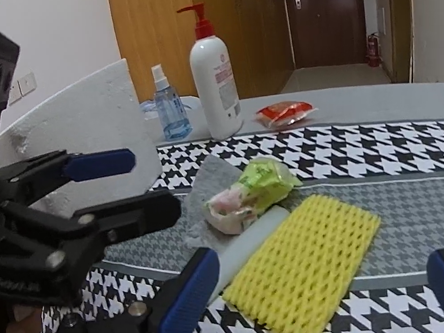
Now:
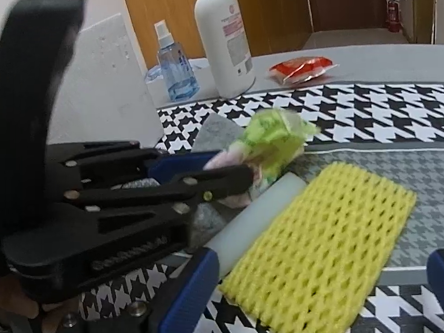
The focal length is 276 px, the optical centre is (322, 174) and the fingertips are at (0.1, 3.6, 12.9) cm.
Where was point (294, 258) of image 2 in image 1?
[282, 270]
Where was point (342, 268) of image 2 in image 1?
[321, 276]
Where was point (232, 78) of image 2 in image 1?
[224, 121]
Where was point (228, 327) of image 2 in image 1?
[230, 329]
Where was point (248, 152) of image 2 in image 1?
[246, 193]
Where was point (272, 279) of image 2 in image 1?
[265, 287]
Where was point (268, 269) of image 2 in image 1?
[262, 279]
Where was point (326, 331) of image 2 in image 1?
[310, 324]
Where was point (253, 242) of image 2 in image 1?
[248, 259]
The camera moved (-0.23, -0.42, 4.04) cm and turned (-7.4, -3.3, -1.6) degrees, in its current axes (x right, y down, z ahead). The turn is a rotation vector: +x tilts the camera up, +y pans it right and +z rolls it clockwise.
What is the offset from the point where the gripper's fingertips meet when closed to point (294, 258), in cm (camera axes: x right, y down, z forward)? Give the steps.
In image 1: (282, 270)
Lens distortion: too large to triangulate
Depth by eye ≈ 13.9 cm
Right of the camera ≈ -1.5 cm
Down from the camera ≈ 4.4 cm
From the fingertips = (right, down, depth) − fingertips = (-1.5, 4.4, 13.9) − (0.1, 3.6, 12.9) = (-1.6, 0.8, 1.0) cm
Is that point where the fingertips would close? maybe
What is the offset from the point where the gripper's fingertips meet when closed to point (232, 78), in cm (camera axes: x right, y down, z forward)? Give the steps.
In image 1: (224, 121)
Lens distortion: too large to triangulate
Depth by eye ≈ 31.6 cm
Right of the camera ≈ -11.2 cm
Down from the camera ≈ -11.9 cm
From the fingertips = (right, down, depth) − fingertips = (-11.2, -11.9, 31.6) − (0.1, 3.6, 12.9) = (-11.3, -15.5, 18.7) cm
Is that point where the fingertips would close? no
